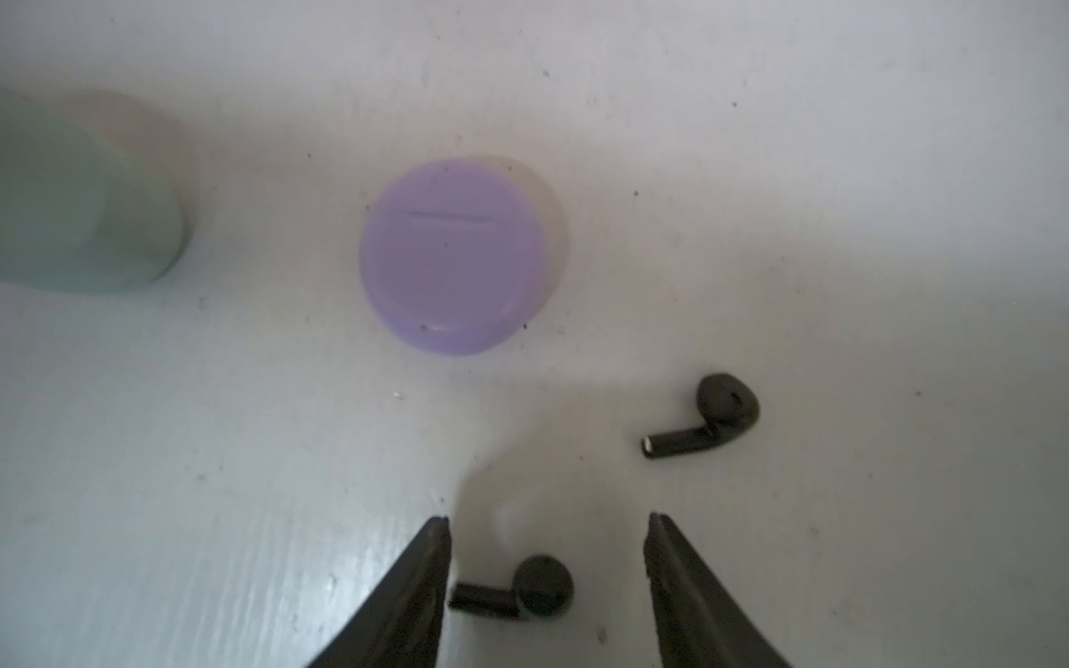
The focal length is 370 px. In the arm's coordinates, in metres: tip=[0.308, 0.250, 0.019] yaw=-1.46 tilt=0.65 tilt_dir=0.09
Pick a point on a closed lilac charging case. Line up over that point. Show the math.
Closed lilac charging case: at (454, 255)
Spot straight below the gripper: (543, 524)
Gap right in the picture ≈ -0.022 m
Gap up in the picture ≈ 0.065 m
Picture right, in the arm's axes = (cos(yaw), sin(yaw)) = (cos(-1.46), sin(-1.46)) = (0.111, -0.994)
Picture up, in the arm's axes = (-sin(yaw), cos(yaw)) = (0.994, 0.111)
Move = gap right × picture right + gap up × picture up = -0.022 × (0.111, -0.994) + 0.065 × (0.994, 0.111) = (0.062, 0.029) m
Goal = tip + move = (0.308, 0.250) + (0.062, 0.029) = (0.370, 0.279) m
Length of the move = √(0.062² + 0.029²) = 0.068 m
Lined up before moving (within 0.02 m)? 0.068 ≥ 0.02, so no
